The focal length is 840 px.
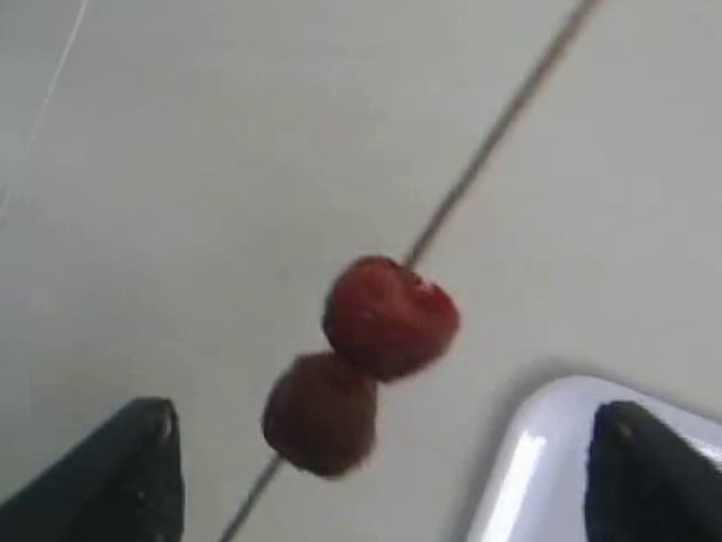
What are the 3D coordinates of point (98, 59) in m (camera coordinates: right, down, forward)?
(-0.225, -0.182, 0.725)

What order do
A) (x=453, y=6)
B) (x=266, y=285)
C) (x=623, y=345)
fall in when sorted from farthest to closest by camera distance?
(x=266, y=285)
(x=453, y=6)
(x=623, y=345)

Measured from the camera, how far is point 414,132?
1.356 feet

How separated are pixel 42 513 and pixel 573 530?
0.24 m

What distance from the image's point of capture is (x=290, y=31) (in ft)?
1.71

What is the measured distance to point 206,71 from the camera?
582mm

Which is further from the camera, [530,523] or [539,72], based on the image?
[539,72]

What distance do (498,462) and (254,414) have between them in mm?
162

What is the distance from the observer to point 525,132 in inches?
14.26

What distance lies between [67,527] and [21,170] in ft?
2.48

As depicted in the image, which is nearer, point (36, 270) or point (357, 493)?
point (357, 493)

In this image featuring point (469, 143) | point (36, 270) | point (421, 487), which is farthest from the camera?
point (36, 270)

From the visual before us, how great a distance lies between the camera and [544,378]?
0.32 meters

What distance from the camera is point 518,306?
0.34 meters

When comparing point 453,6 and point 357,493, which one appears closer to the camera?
point 357,493

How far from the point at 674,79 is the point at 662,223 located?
0.190 feet

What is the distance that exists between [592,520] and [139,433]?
6.2 cm

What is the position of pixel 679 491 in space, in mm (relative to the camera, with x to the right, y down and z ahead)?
(34, 24, 92)

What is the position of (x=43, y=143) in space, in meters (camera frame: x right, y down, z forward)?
(-0.282, -0.114, 0.759)

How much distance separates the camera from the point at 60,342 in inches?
24.42

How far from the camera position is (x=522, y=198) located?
35.4 centimetres

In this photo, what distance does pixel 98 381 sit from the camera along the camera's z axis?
564 mm

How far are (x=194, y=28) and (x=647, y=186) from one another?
0.41 metres
